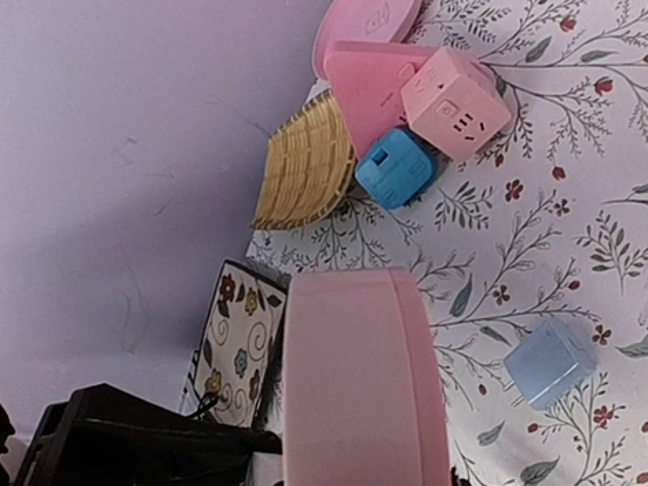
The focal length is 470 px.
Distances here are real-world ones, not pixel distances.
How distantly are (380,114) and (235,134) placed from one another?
0.339 meters

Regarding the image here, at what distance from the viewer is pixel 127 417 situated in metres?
0.155

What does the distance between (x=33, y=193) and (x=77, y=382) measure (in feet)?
0.991

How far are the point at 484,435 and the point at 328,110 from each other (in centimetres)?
39.2

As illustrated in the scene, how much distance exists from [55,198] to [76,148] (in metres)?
0.075

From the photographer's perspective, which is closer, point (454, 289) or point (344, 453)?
point (344, 453)

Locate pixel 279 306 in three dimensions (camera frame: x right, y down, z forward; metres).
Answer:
(-0.050, 0.072, 0.530)

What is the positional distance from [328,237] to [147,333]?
37.0 cm

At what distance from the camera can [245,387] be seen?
22.24 inches

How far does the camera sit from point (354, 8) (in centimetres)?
57.9

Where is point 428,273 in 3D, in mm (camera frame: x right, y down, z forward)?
(86, 25, 380)

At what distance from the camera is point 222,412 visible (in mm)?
594

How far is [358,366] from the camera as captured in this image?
8.1 cm

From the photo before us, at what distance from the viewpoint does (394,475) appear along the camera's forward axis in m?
0.069

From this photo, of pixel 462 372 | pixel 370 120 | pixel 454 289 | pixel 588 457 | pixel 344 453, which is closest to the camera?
pixel 344 453

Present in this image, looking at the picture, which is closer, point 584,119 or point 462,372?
point 584,119

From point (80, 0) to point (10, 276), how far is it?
0.386 meters

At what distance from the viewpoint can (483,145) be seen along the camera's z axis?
363mm

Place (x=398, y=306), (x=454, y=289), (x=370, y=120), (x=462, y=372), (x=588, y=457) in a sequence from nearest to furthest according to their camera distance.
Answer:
(x=398, y=306), (x=588, y=457), (x=462, y=372), (x=454, y=289), (x=370, y=120)

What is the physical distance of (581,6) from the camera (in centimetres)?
30.8

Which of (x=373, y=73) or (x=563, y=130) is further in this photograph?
(x=373, y=73)

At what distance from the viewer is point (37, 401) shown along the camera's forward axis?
63.1 cm

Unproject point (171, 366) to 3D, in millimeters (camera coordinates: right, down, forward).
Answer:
(-256, 202, 735)
